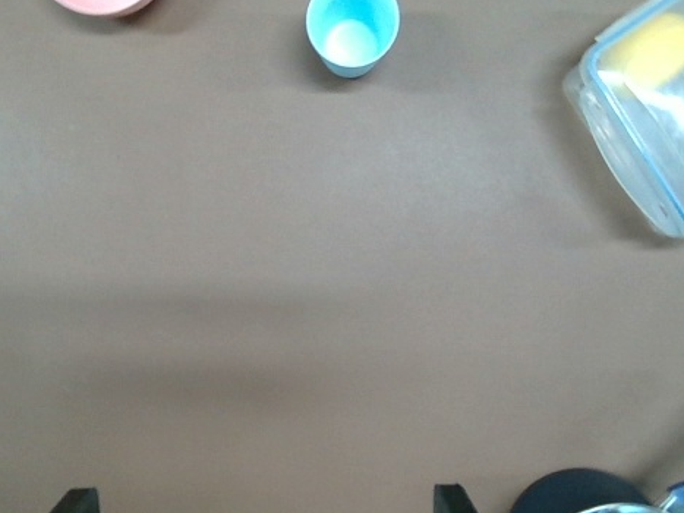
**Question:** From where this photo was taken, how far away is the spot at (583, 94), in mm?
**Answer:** 511 millimeters

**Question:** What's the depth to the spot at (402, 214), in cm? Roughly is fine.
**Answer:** 57 centimeters

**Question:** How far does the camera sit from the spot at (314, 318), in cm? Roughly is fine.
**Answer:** 58 centimeters

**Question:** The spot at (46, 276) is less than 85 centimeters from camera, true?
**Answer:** yes

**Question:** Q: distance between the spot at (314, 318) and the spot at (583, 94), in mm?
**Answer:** 321 millimeters

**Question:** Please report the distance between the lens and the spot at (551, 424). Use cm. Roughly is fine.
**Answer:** 59 centimeters

